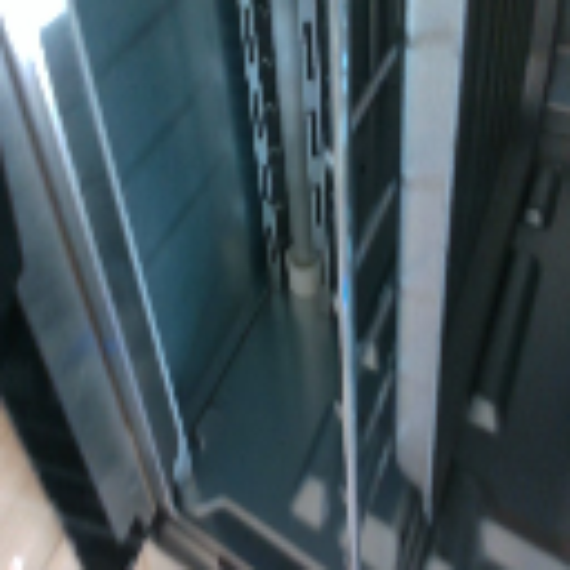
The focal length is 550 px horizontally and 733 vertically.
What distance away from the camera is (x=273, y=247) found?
236 mm

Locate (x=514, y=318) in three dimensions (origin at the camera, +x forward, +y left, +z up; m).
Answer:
(0.221, -0.091, -0.010)

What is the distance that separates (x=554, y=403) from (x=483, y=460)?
0.034 meters

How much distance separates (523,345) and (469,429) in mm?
39

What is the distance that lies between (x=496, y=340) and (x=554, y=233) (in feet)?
0.188

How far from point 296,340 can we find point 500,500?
0.285ft

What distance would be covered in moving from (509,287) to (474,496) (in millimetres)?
76

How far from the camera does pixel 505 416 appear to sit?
19.8cm

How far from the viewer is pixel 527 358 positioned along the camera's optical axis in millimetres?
211

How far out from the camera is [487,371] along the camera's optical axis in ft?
0.683

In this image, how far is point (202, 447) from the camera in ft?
0.660

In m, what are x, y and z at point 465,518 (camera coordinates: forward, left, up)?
(0.179, -0.058, -0.057)

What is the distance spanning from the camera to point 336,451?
0.644 ft

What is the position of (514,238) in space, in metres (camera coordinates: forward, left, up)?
(0.244, -0.100, 0.015)

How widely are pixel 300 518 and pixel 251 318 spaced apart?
0.071m

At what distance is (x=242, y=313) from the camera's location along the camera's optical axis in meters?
0.235

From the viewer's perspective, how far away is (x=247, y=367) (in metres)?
0.220

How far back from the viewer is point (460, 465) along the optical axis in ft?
0.619
